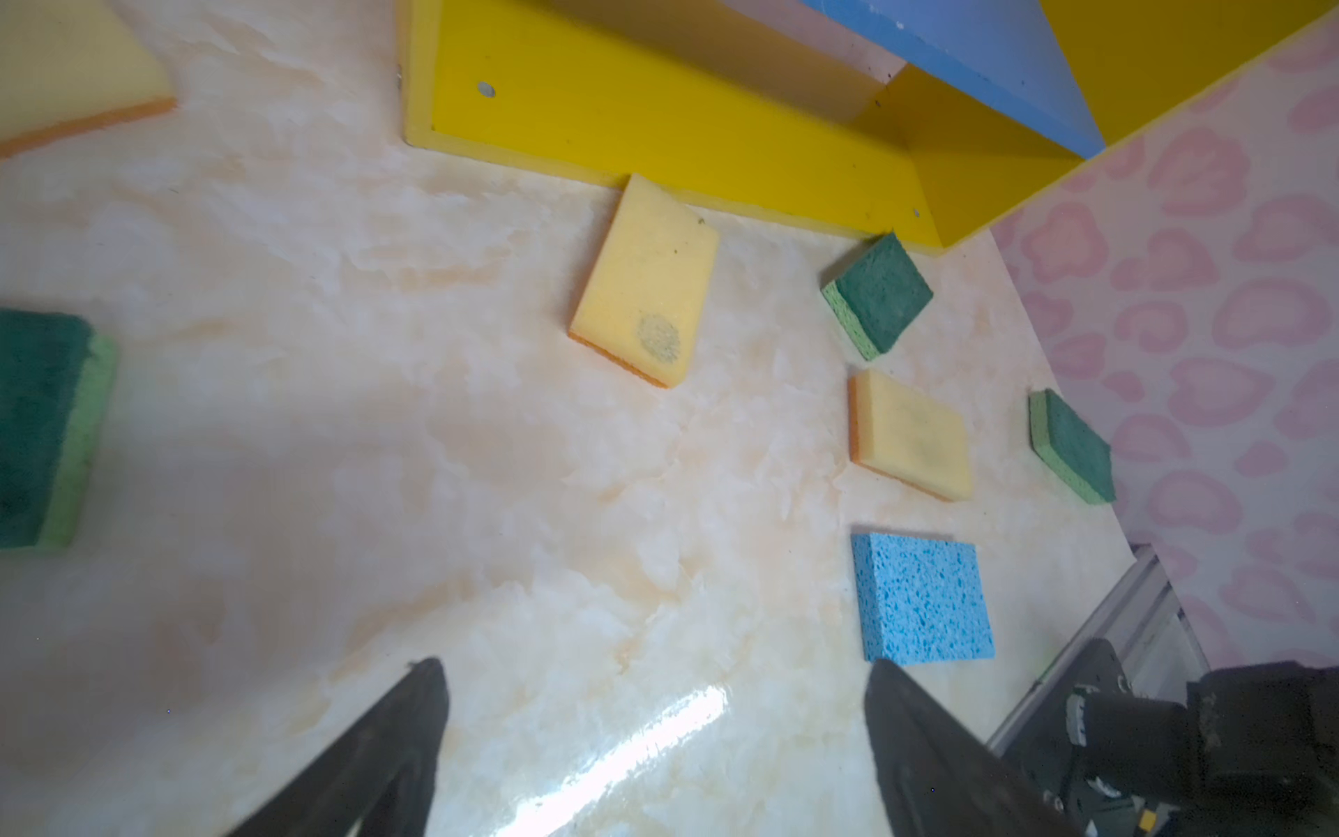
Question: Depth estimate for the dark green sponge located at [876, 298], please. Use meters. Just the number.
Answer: 0.39

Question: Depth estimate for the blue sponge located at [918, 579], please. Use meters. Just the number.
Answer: 0.32

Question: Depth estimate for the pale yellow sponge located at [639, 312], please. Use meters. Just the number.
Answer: 0.27

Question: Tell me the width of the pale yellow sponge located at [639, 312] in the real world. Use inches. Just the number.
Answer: 3

